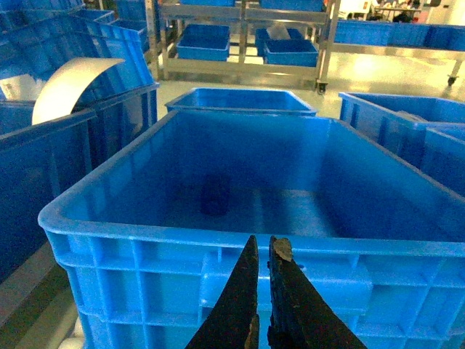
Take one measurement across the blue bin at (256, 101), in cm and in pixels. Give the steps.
Physical size ≈ 32.0 cm
Edge pixels: (174, 99), (306, 103)
Size in pixels = √((306 - 174)² + (103 - 99)²) = 132 px
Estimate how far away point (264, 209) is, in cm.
54.8
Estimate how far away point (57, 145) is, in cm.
43.9
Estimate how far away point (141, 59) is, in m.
0.864
